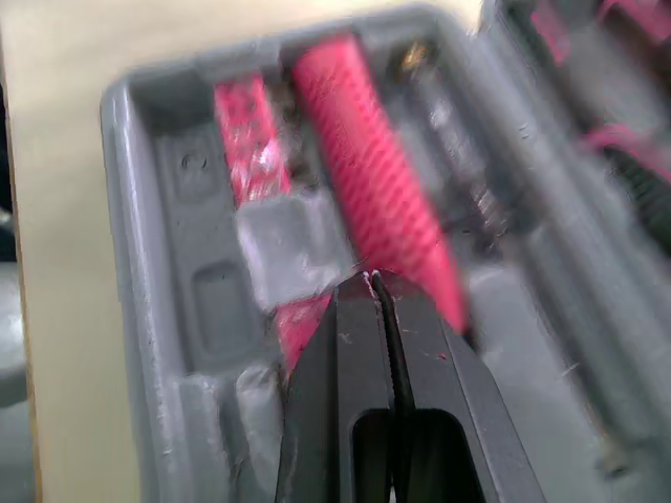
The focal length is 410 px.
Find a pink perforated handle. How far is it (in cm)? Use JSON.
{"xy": [392, 222], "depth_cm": 10.5}
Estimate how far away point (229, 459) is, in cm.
9.4
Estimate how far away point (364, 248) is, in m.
0.107
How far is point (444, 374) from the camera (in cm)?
6.2
